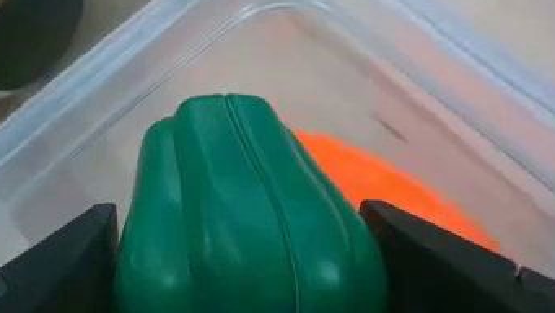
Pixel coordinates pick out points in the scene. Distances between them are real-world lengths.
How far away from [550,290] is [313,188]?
3.5cm

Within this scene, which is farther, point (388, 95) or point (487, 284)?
point (388, 95)

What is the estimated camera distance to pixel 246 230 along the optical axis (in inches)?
3.20

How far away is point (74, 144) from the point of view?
12.0cm

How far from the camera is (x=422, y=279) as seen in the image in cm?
8.8

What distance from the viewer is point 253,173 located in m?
0.089

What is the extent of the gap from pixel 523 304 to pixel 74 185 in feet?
0.486

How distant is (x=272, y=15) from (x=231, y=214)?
0.128 meters

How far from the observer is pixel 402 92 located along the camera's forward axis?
0.603 feet

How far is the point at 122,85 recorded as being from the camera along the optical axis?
4.75 inches

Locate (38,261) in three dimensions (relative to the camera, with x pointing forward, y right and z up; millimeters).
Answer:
(74, -35, -16)

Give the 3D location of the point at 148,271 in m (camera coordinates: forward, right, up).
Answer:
(0.080, -0.020, -0.018)

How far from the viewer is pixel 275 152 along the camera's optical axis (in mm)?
93

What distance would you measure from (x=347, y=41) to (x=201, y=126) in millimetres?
109

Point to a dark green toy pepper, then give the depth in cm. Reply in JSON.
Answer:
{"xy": [244, 243], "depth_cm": 8.0}

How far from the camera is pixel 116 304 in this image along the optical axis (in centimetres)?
8.4

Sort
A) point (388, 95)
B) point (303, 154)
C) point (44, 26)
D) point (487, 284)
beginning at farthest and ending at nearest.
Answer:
point (388, 95) > point (44, 26) > point (303, 154) > point (487, 284)

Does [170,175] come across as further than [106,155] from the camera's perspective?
No
